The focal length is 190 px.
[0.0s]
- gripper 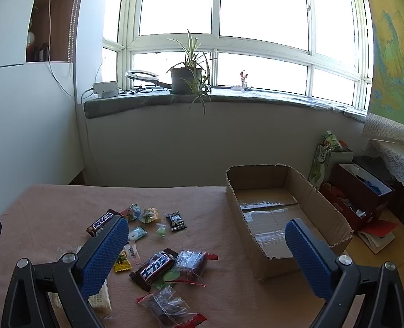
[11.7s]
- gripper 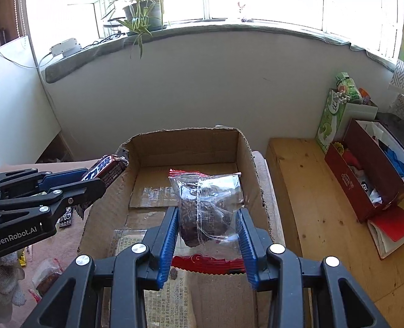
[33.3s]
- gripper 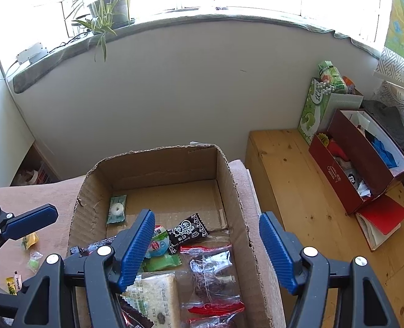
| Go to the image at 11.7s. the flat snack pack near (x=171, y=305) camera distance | 0.12 meters |
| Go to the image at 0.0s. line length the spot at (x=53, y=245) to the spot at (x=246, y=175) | 0.44 meters |
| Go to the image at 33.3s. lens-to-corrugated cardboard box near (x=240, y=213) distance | 0.17 meters |
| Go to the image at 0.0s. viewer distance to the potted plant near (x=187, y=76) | 0.71 meters |
